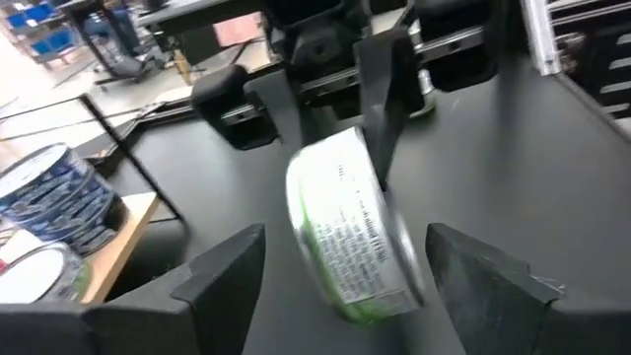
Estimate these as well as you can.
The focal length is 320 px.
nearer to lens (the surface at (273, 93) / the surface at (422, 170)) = The surface at (273, 93).
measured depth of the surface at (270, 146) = 48 cm.
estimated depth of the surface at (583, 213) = 27 cm.
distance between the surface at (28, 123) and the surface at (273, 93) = 492 cm.
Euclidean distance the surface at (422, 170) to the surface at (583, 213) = 15 cm.
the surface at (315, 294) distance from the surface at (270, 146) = 26 cm.
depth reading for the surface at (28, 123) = 371 cm.
